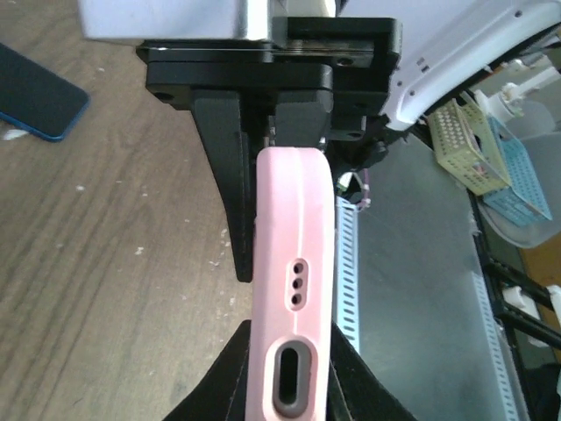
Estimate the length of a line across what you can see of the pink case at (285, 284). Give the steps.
True size ≈ 1.4 cm
Edge pixels: (253, 283), (331, 286)
Apparent size = √((331 − 253)² + (286 − 283)²) = 78 px
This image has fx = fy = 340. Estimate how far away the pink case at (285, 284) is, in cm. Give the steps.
Distance from the camera = focal length × true size ÷ apparent size = 340 × 1.4 ÷ 78 = 6.1 cm
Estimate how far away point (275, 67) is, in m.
0.123
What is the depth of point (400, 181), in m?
0.687
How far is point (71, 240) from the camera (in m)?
0.290
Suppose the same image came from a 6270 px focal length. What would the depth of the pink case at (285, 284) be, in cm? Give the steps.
Distance from the camera = focal length × true size ÷ apparent size = 6270 × 1.4 ÷ 78 = 112.5 cm
